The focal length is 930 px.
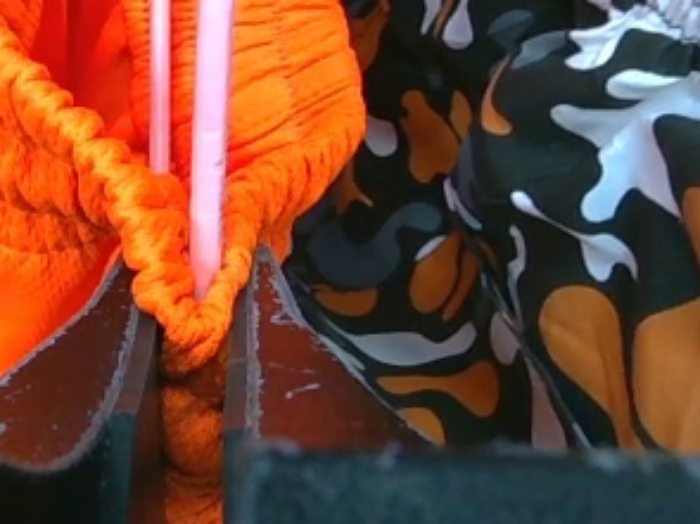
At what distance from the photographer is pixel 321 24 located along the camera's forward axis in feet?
0.524

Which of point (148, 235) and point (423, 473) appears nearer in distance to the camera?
point (423, 473)

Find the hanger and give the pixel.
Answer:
(212, 3)

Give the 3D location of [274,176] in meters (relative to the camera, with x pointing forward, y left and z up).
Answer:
(0.145, 0.012, 0.013)

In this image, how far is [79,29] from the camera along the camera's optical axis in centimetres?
18.1

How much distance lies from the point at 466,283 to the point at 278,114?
5.34 inches

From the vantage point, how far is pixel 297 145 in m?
0.154

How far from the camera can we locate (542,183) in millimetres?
188

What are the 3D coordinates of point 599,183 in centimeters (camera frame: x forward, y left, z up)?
(17.9, -4.6, 1.5)

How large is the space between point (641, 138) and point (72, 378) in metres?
0.117

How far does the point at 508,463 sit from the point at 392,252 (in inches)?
9.81

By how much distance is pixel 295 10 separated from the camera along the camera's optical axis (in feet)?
0.517

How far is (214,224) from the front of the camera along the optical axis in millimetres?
125

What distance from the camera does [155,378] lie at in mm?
89

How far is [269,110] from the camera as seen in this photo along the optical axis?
0.153 meters
